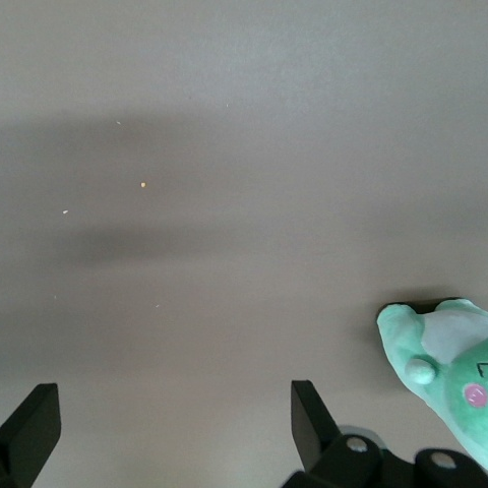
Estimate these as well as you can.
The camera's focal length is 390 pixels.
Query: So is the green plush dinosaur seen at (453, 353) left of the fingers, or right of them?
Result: Right
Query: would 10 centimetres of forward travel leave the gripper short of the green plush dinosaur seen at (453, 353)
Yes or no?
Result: Yes
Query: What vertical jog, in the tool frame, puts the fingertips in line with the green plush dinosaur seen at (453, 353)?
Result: Down: 5.3 centimetres
